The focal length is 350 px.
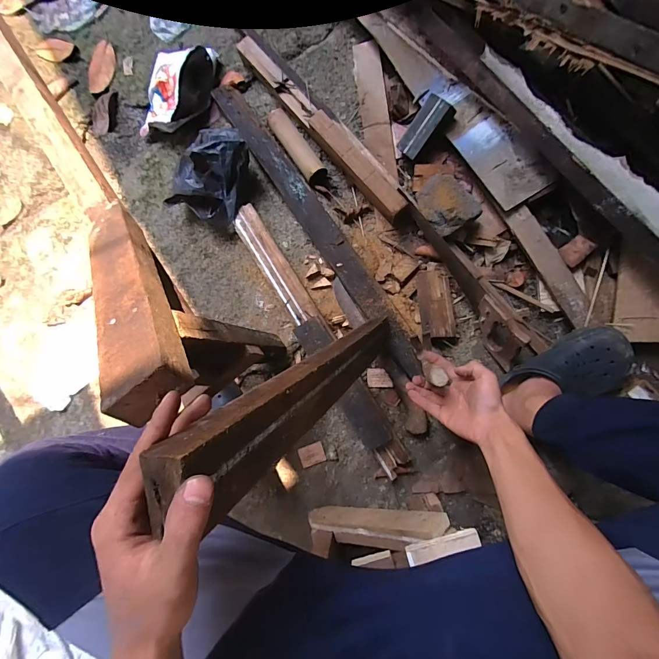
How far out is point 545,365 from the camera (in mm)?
625

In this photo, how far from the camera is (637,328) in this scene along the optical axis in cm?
64.2

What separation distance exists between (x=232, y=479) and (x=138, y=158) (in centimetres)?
90.7

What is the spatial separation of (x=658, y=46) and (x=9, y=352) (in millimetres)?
1370

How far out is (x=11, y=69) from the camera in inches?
21.97

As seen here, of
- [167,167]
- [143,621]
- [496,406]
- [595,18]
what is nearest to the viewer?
[143,621]

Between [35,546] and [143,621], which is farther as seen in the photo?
[35,546]

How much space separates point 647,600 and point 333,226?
68.1 centimetres

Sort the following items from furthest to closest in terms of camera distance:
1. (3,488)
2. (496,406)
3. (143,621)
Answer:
(496,406) > (3,488) > (143,621)

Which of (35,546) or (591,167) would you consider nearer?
(35,546)

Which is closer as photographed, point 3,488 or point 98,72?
point 3,488

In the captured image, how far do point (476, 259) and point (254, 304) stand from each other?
491mm

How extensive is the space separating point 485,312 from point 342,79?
24.67 inches

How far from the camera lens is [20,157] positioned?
0.899 metres

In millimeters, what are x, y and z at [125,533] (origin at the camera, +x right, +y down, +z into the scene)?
(-124, 124, 215)

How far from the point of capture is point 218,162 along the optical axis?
726mm

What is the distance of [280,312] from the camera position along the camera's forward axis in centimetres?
79.3

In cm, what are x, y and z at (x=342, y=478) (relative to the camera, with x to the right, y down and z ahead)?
(2.8, 31.8, 75.6)

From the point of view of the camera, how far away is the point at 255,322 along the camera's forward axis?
2.607 feet

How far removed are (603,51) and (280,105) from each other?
609 mm

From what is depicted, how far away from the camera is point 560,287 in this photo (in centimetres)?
67.3

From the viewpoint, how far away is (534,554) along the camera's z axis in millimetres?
334

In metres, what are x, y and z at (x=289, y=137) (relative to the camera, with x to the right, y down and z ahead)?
(-0.089, -0.431, 0.792)
